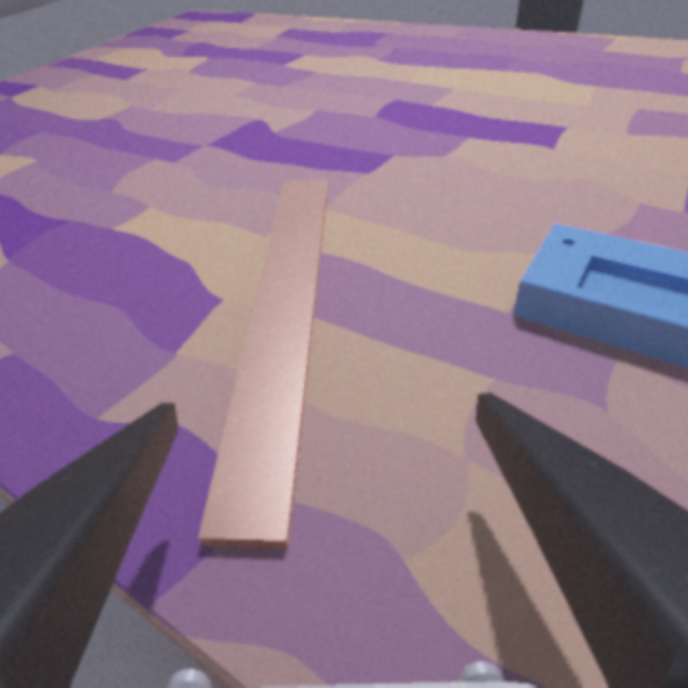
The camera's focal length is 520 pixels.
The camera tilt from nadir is 46 deg.
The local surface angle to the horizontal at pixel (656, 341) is 90 deg.
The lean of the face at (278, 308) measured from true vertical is 90 deg.
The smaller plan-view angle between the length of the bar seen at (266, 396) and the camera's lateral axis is 88 deg.
